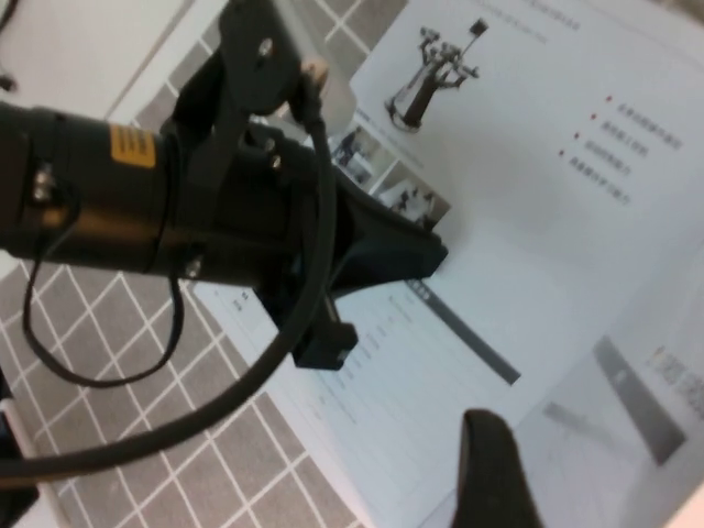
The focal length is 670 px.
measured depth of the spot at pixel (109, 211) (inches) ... 10
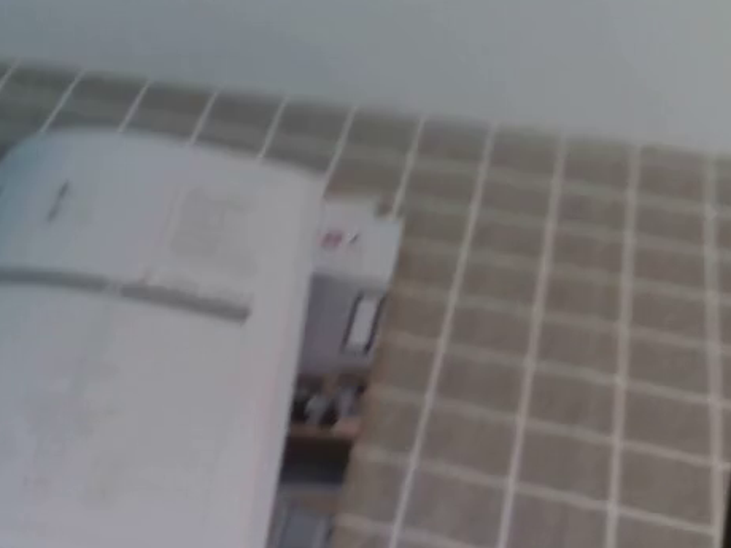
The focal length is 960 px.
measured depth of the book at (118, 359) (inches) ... 20
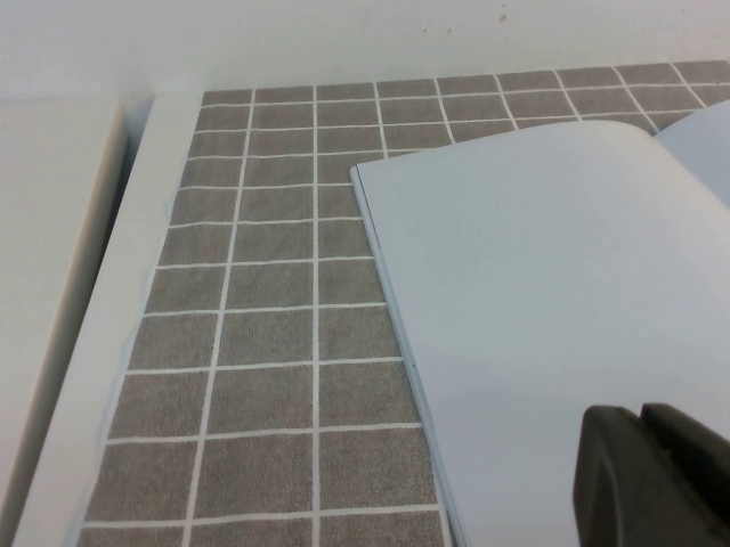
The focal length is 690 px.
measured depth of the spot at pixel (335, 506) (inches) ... 10
